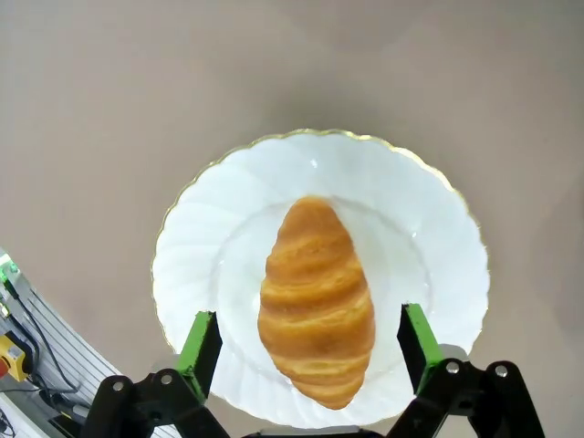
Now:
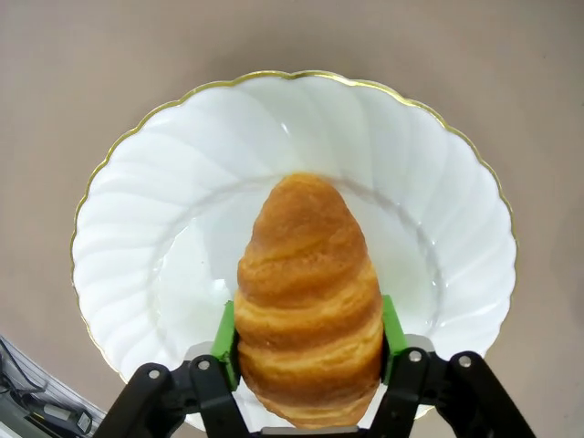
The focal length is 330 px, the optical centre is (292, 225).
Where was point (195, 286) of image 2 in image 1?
[248, 277]
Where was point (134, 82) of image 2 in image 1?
[213, 130]
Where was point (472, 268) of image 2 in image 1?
[451, 269]
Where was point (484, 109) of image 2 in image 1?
[456, 152]
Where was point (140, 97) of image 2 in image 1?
[217, 140]
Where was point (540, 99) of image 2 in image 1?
[503, 140]
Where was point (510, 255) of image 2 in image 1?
[482, 259]
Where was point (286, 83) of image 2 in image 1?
[316, 138]
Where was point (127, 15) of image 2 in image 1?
[208, 81]
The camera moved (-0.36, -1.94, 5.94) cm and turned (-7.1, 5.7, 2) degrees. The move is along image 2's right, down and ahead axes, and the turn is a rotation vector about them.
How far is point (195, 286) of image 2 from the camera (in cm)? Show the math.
In image 1: (248, 277)
Lens distortion: small
With the camera's turn undone = (248, 277) rotated by (7.1, -5.7, -2) degrees = (216, 238)
Shift in y = 238 − 286 = -48 px
Pixels from centre = 238 − 225 = 13 px
Depth = (focal length × move down − pixels from centre × move ahead) / shift = (330 × (-1.94) − 13 × 5.94) / (-48) = (-640.2 − 77.22) / (-48) = -717.42 / (-48) = 14.9 cm
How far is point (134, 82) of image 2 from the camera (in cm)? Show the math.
In image 1: (213, 130)
Lens distortion: too large to triangulate
Estimated depth ≈ 11.4 cm
